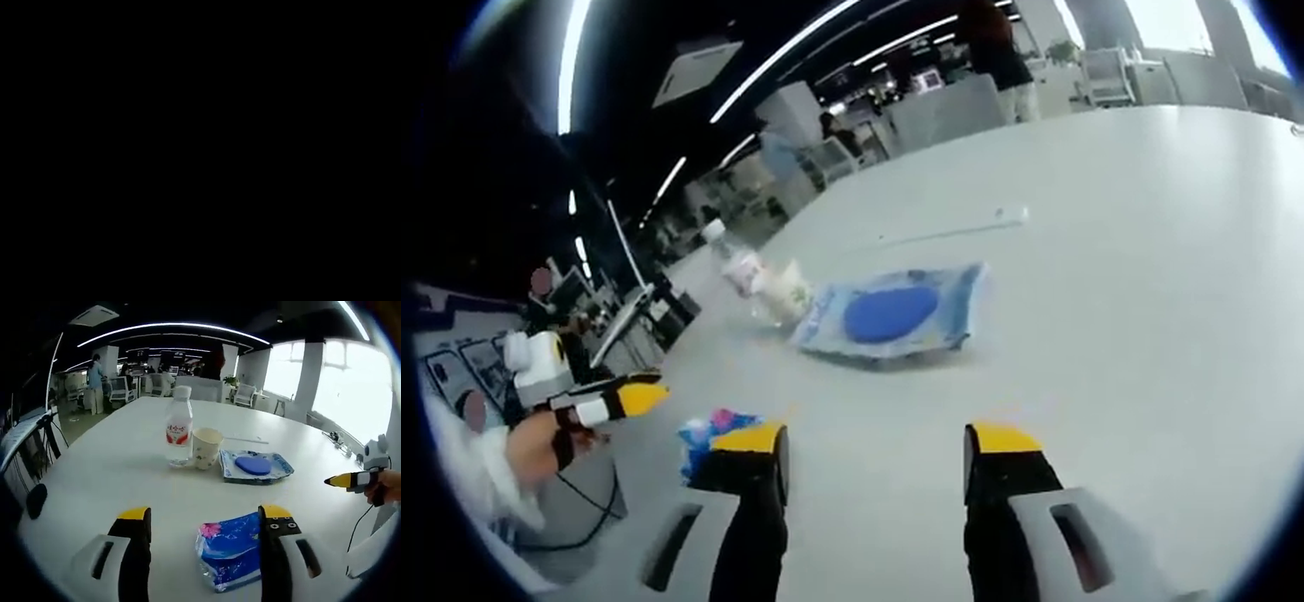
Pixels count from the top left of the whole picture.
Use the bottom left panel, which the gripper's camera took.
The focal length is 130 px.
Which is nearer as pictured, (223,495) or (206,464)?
(223,495)

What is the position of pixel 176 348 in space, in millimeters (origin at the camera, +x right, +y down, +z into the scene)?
(-1156, -4146, 4171)

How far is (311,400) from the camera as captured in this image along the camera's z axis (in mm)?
1926

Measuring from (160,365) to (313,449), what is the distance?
329.9cm

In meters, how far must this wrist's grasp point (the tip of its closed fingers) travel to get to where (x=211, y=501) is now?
0.121

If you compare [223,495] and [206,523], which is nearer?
[206,523]

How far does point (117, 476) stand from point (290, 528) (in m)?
0.307

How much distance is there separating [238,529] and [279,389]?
156.78 inches

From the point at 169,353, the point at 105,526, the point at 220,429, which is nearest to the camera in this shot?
the point at 105,526

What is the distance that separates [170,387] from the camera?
2.426 meters

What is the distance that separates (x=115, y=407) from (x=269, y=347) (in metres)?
5.233

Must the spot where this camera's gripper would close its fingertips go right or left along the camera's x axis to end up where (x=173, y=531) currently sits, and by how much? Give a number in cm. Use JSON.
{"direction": "left", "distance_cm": 4.6}

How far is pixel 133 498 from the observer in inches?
8.15

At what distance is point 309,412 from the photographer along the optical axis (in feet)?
6.558

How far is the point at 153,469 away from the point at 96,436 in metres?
0.296

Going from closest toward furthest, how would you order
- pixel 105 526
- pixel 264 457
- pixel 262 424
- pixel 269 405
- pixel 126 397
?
pixel 105 526, pixel 264 457, pixel 262 424, pixel 126 397, pixel 269 405

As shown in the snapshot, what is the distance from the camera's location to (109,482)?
22.1 cm

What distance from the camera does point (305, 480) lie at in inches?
12.44

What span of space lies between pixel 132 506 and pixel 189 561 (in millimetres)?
133

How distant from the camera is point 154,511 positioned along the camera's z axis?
197mm

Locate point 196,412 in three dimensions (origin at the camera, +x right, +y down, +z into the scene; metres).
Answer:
(-0.043, -0.194, 0.671)

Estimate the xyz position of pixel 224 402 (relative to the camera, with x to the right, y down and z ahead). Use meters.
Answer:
(0.513, -1.227, 3.215)

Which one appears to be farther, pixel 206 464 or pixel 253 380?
pixel 253 380

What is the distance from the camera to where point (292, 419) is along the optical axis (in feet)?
4.109

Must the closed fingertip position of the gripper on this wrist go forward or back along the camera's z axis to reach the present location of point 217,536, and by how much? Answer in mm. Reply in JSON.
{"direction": "forward", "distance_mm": 37}

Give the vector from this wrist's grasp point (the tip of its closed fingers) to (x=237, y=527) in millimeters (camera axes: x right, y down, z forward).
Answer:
(51, 65, 46)

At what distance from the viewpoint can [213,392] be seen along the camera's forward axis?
3.800 ft
